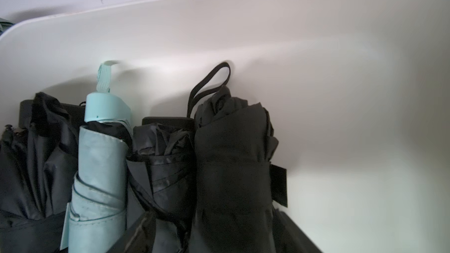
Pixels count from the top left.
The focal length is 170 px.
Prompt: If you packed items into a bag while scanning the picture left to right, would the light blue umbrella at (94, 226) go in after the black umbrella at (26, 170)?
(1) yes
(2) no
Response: 1

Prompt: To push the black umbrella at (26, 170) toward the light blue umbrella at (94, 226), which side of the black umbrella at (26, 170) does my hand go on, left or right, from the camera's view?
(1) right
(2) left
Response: 2

